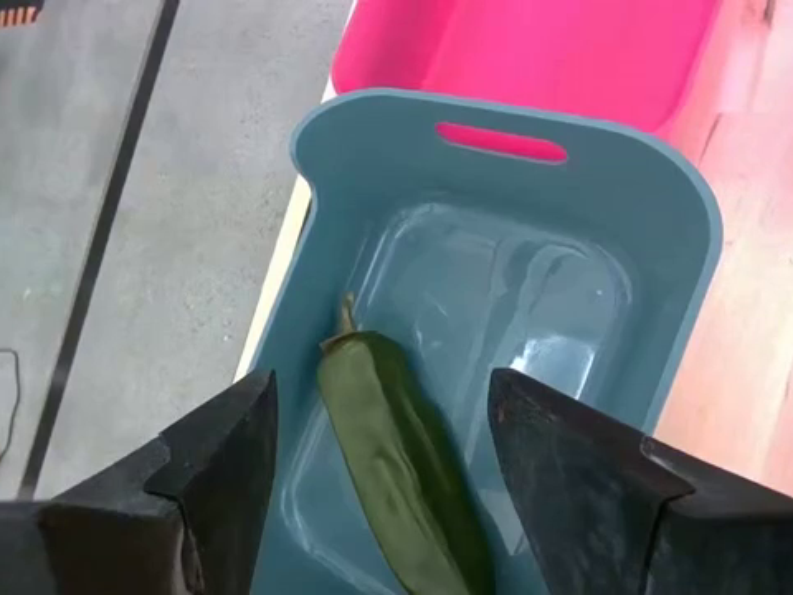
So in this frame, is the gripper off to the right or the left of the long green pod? left
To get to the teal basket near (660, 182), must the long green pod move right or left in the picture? right
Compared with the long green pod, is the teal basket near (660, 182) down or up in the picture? up
